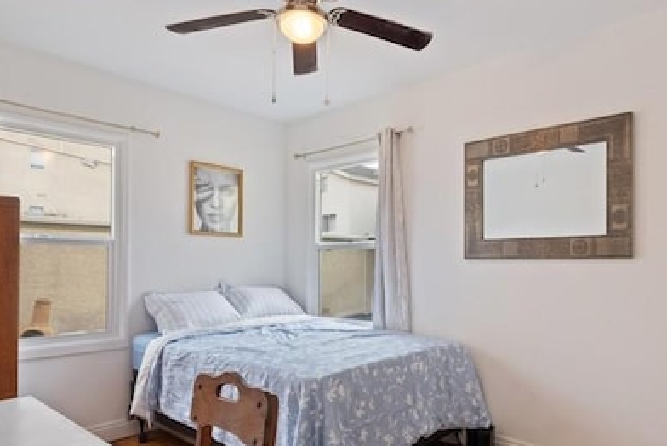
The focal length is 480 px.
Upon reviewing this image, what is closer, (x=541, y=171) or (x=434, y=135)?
(x=541, y=171)

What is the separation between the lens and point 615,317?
2.39 meters

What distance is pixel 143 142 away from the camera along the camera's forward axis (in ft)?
11.8

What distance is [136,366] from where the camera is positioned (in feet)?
10.8

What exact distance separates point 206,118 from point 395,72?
1586 mm

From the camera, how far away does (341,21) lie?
2.11m

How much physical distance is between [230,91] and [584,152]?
2.47 metres

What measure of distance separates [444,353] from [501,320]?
413 mm

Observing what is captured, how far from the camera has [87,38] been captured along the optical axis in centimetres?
295

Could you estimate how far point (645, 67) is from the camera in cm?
241

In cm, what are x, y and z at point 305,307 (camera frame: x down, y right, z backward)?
(75, -23, -416)

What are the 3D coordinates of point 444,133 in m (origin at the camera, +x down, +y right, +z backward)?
(-0.60, 0.77, -3.26)

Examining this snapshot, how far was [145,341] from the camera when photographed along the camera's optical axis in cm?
324

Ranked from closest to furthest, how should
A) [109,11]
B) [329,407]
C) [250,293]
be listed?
[329,407] → [109,11] → [250,293]

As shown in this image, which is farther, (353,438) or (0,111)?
(0,111)

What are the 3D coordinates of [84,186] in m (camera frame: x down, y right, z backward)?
(-0.23, -1.66, -3.41)

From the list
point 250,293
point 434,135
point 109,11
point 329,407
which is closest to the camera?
point 329,407

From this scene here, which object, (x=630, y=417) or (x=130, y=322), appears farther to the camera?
(x=130, y=322)

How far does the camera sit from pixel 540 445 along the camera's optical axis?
2616 mm

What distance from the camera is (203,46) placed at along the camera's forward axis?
2.99m

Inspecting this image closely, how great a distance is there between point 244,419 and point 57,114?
2650 mm

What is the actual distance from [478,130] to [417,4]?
0.96m

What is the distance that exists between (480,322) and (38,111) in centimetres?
303
